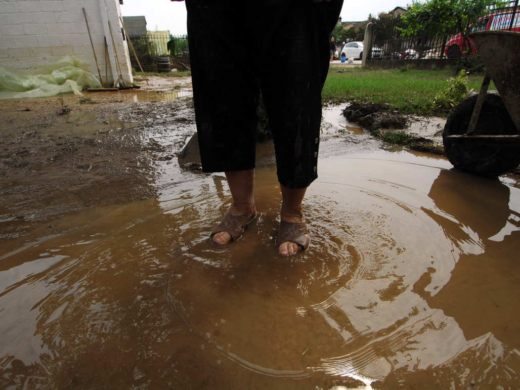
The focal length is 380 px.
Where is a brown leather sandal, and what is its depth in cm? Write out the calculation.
Location: (231, 226)
Edge pixels: (210, 239), (256, 213)
Apparent size = sqrt((256 - 210)^2 + (239 - 213)^2) = 53 px
Actual size ≈ 18.8 cm
Depth = focal length * actual size / apparent size = 380 * 18.8 / 53 = 134.8 cm
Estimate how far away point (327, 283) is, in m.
1.142
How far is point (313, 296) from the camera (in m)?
1.100
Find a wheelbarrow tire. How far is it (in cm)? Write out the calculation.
Location: (484, 126)
Edge pixels: (465, 99), (500, 175)
Apparent size = sqrt((500 - 465)^2 + (175 - 99)^2) = 84 px
Actual size ≈ 38.1 cm
Depth = focal length * actual size / apparent size = 380 * 38.1 / 84 = 172.4 cm
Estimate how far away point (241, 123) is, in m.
1.305
